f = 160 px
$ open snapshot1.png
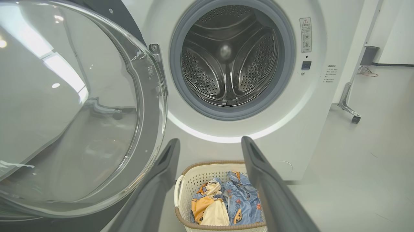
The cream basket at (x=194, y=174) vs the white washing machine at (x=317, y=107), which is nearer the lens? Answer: It looks like the white washing machine is nearer.
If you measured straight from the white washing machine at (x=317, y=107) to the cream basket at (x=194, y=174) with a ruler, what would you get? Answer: 0.434 meters
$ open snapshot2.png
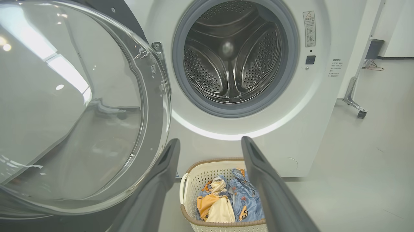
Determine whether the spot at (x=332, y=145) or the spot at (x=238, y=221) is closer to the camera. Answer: The spot at (x=238, y=221) is closer to the camera.
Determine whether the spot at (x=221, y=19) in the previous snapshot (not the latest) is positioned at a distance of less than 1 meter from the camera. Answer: yes
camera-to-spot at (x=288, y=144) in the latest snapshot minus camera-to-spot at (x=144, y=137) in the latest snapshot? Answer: It's 0.186 meters deeper.
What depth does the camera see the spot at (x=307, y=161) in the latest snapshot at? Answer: The spot at (x=307, y=161) in the latest snapshot sits about 0.556 meters away.
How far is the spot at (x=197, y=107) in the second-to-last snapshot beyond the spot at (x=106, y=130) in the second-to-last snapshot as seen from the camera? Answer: The spot at (x=197, y=107) in the second-to-last snapshot is farther by 0.212 meters.
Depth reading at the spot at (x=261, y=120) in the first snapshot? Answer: It's roughly 0.494 meters from the lens.
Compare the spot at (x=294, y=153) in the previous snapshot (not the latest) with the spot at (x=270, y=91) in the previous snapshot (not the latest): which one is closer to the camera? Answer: the spot at (x=270, y=91) in the previous snapshot (not the latest)
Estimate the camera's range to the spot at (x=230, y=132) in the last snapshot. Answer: 0.525 meters.
